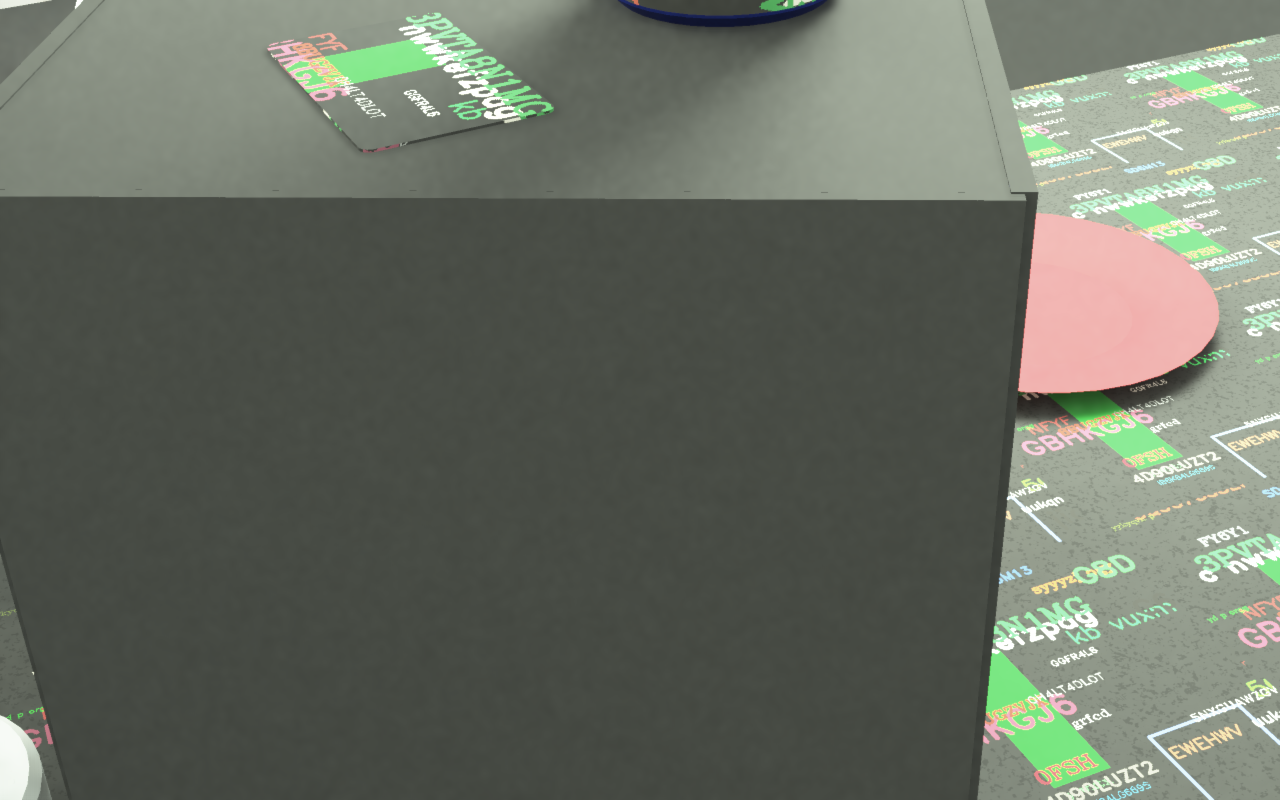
what's the real distance the spot at (1090, 362) to the spot at (600, 784)
Measure in cm. Roughly is fine.
Answer: About 53 centimeters.
Report the depth value at the spot at (1109, 749). Measure in cm. Roughly is fine.
Answer: About 72 centimeters.
Which is closer to the camera if you compare the spot at (1131, 251) and the card at (406, 82)?
Answer: The card at (406, 82).
Estimate the depth separation of the spot at (574, 5) relative to the spot at (944, 371). Measure in cm. Roughly is fine.
Answer: About 10 centimeters.
Need depth of the spot at (600, 784) from the camera. Measure in cm. Roughly is fine.
Answer: About 52 centimeters.
The spot at (1090, 362) closer than 200 centimeters to the lens? Answer yes or no.
Answer: Yes.
Find the depth of the spot at (32, 11). Measure in cm. Roughly is fine.
Answer: About 339 centimeters.
